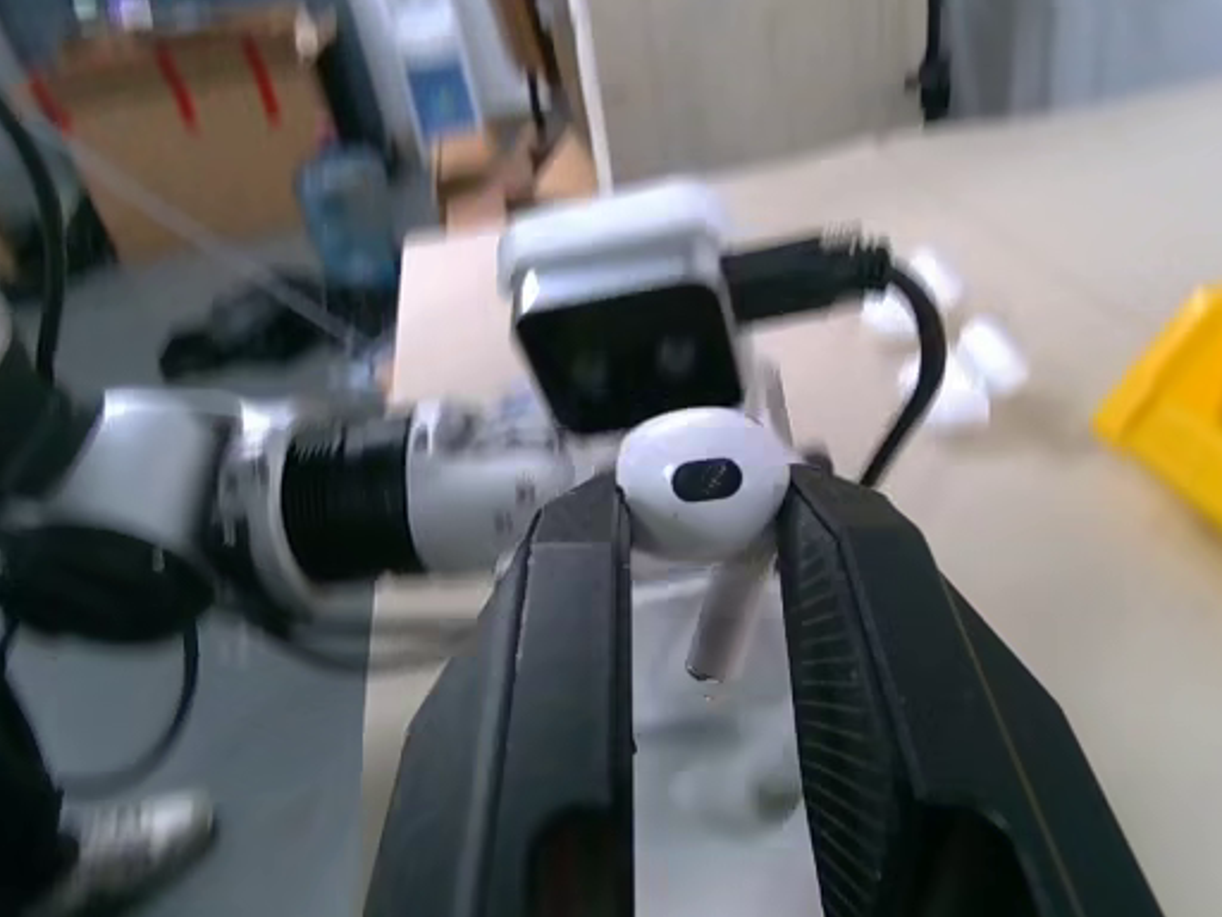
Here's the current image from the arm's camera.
1. I'm about to grab the earbud. How wide is it, in cm?
Looks like 1.7 cm.
2. Estimate depth: the earbud. Use cm.
Roughly 9.5 cm from the viewpoint.
